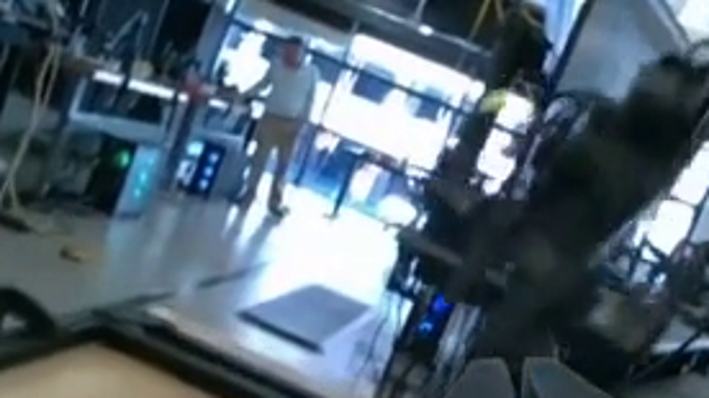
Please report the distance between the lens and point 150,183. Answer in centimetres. Depth: 503.9 centimetres.
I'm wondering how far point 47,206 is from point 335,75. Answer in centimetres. Somewhere around 172.0 centimetres.
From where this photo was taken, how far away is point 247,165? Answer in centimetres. Looks like 488.7 centimetres.
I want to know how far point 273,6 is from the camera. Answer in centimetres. The camera is 504.5 centimetres from point 273,6.
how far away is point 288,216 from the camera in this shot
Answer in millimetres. Estimated at 4866 millimetres.
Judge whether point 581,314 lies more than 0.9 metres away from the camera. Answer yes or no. no
